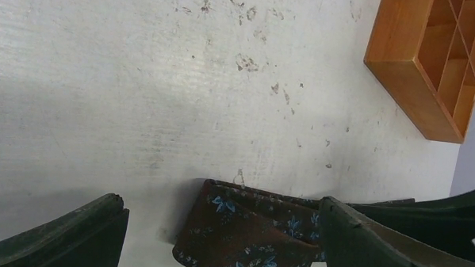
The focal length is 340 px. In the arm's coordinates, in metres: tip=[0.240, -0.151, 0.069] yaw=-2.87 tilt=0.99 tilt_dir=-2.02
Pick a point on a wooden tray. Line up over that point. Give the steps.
Wooden tray: pixel (442, 55)
Spot straight below the gripper: (145, 176)
Gap right in the picture ≈ 0.341 m
Gap up in the picture ≈ 0.089 m
Picture right, in the arm's axes = (cos(yaw), sin(yaw)) = (cos(-2.87), sin(-2.87)) = (-0.963, -0.268)
Picture up, in the arm's axes = (-sin(yaw), cos(yaw)) = (0.268, -0.963)
Move = gap right * picture right + gap up * picture up = 0.341 * (-0.963, -0.268) + 0.089 * (0.268, -0.963) = (-0.305, -0.177) m
Target = tip + move = (0.240, -0.151) + (-0.305, -0.177) = (-0.065, -0.328) m
Length of the move = sqrt((-0.305)^2 + (-0.177)^2) = 0.353 m
Already lined up (within 0.02 m)? 0.353 >= 0.02, so no
